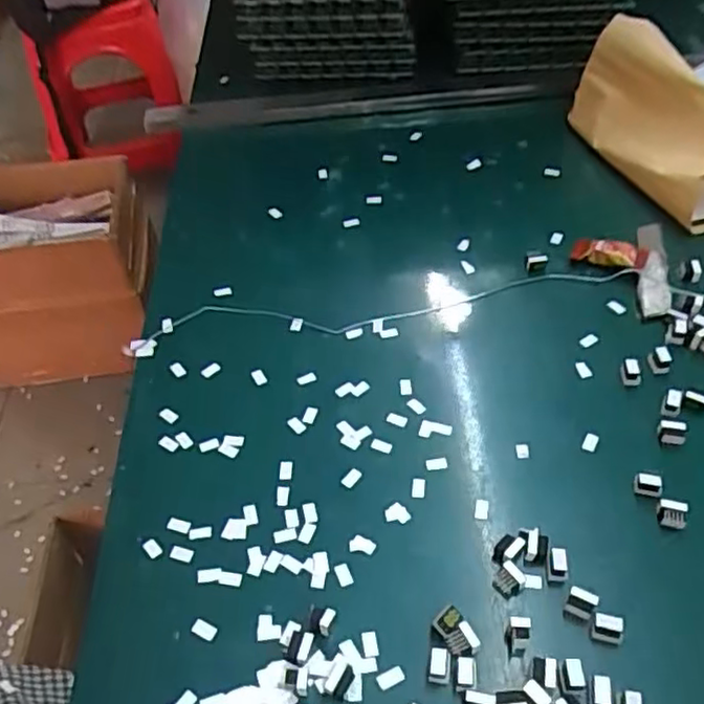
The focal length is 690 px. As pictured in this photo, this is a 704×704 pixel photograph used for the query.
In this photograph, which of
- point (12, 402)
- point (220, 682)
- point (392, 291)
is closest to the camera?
point (220, 682)

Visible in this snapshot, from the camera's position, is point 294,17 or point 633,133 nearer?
point 633,133

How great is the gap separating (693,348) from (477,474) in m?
0.166

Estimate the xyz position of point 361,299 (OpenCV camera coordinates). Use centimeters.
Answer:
(0.6, -3.5, 47.6)

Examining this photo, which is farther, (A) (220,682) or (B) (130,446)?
(B) (130,446)

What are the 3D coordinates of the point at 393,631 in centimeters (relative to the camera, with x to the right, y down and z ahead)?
(1.9, 13.1, 31.7)

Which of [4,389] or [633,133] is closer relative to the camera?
[633,133]

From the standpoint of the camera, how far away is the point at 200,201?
0.548m

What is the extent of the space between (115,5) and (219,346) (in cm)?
115.0

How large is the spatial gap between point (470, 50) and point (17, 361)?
3.367 feet

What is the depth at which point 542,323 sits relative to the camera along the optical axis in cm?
44.8

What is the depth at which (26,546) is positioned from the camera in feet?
3.649

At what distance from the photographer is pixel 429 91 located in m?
0.633

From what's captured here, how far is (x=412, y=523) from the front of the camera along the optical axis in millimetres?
358

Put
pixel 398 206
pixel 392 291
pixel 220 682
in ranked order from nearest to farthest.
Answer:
pixel 220 682, pixel 392 291, pixel 398 206

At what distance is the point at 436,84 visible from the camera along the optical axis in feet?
2.084

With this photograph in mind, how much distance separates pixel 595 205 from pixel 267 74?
32.5cm

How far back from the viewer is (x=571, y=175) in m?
0.565

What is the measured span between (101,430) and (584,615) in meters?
1.106

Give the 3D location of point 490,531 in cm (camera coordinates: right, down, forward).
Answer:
(7.1, 9.2, 35.0)

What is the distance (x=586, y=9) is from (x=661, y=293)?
12.14 inches

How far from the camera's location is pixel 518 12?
626mm

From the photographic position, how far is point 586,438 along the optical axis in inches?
15.31
